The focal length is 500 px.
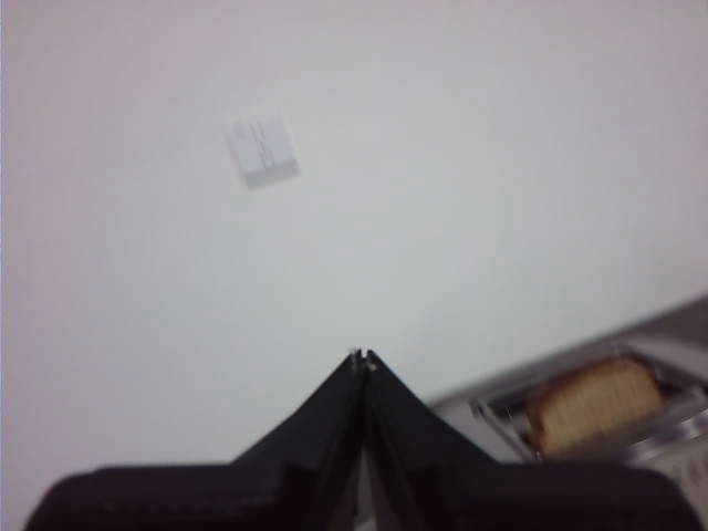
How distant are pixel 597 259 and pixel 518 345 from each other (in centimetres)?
21.4

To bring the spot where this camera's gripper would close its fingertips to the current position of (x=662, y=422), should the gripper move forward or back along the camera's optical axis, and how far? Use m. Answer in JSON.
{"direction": "forward", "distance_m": 0.249}

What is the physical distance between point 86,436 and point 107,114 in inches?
19.18

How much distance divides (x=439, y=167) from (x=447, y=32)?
0.22 m

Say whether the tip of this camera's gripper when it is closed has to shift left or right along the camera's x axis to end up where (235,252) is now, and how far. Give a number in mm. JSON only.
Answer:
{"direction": "left", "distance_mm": 202}

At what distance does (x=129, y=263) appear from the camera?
2.499ft

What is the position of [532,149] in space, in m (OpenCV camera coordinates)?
(0.296, -0.202, 0.875)

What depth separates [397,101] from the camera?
0.83 meters

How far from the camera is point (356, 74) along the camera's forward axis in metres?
0.81

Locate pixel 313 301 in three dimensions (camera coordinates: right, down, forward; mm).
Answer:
(-81, 59, 832)

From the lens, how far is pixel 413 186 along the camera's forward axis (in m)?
0.84

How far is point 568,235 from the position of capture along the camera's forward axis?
0.90 m

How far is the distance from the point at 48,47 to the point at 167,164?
22.4 centimetres

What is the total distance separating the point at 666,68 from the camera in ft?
2.96

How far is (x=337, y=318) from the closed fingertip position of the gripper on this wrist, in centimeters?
71.5

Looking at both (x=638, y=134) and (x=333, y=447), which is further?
(x=638, y=134)

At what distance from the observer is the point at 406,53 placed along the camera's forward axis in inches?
32.36

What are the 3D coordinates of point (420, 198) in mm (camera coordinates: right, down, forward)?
(99, -115, 849)

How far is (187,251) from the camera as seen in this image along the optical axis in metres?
0.78

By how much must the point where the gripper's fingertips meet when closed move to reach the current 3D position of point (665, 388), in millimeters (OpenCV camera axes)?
(256, 77, 293)

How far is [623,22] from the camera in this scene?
880mm

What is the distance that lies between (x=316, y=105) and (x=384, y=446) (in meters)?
0.77

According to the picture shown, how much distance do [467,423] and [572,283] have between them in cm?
53.7

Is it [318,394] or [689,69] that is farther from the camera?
[689,69]

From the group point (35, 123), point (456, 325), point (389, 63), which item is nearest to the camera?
point (35, 123)

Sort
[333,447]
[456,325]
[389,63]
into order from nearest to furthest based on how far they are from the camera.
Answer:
[333,447] → [389,63] → [456,325]

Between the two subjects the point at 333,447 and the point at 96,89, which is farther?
the point at 96,89
